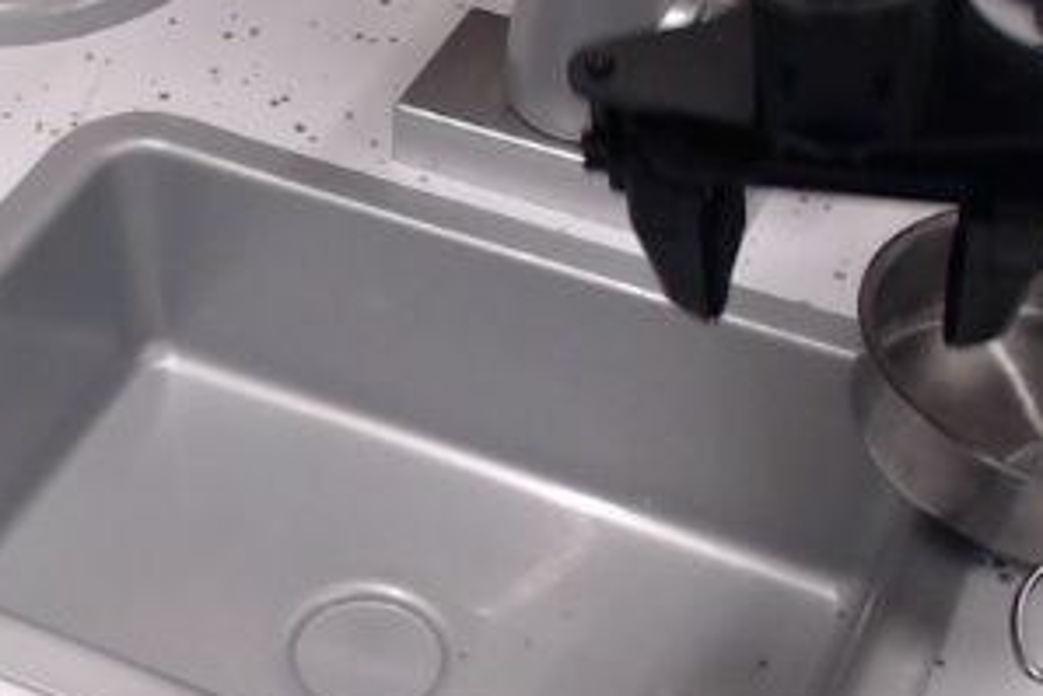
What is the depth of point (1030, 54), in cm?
38.7
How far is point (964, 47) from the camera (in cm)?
39.2
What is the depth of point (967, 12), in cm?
39.6
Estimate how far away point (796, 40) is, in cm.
37.1
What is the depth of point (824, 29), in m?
0.37
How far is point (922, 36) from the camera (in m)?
0.36
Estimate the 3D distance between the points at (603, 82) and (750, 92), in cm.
2.8
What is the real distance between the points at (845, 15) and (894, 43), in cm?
1.9
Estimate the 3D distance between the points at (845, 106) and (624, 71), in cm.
4.5
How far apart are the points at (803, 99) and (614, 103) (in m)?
0.04
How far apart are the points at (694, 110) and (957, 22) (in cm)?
5.0
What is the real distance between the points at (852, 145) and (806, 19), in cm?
4.1
